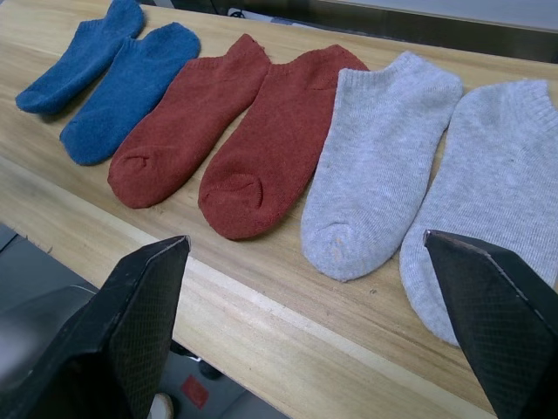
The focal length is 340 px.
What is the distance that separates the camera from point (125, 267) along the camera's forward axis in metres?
0.074

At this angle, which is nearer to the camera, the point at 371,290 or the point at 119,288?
the point at 119,288

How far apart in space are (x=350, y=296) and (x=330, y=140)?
110 millimetres

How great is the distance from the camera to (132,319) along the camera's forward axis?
0.065 metres

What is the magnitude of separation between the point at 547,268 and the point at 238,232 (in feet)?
0.601

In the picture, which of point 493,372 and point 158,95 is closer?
point 493,372

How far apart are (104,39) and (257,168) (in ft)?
0.928

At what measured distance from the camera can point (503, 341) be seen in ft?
0.225

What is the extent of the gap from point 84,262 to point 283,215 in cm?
17.0

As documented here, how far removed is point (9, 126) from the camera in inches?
14.91

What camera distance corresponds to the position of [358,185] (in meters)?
0.226

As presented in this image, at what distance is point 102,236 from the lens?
0.912 feet

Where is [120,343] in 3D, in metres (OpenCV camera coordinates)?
(-0.029, 0.024, 0.060)

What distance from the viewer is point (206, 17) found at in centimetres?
36.1

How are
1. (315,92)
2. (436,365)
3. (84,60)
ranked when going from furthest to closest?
(84,60)
(315,92)
(436,365)

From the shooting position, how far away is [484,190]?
203mm

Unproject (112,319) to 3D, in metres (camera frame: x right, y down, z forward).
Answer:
(-0.030, 0.020, 0.060)

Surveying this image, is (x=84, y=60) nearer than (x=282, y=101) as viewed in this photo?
No

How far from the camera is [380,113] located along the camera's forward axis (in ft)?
0.808

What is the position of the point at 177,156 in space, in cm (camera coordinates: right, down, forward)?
(-8.4, -4.2, 27.9)

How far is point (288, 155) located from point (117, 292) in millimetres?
195

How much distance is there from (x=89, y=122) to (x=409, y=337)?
327 millimetres

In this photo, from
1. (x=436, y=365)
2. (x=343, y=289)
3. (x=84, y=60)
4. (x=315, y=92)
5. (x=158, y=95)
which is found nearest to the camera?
(x=436, y=365)
